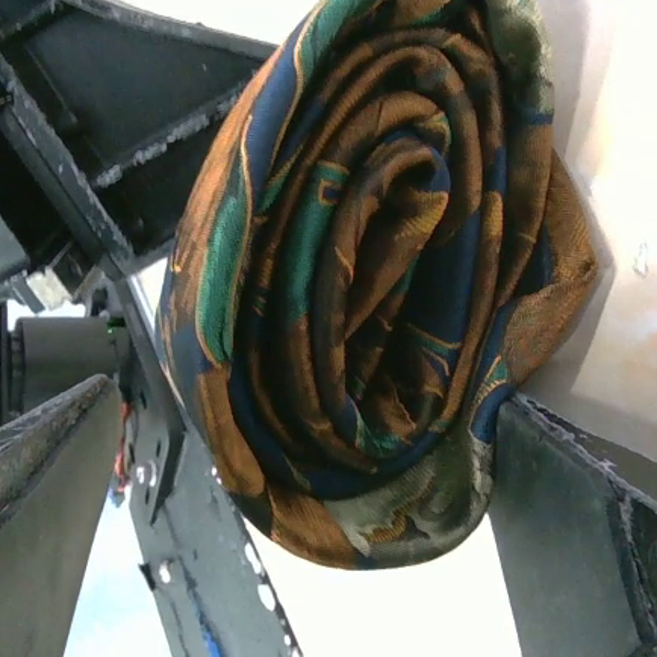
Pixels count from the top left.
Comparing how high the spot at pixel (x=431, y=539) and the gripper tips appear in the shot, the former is lower.
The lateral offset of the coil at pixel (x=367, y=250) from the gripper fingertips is 1.4 centimeters right.
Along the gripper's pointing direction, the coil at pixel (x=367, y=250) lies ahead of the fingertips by 0.6 centimeters.
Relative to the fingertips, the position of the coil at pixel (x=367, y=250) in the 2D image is higher.
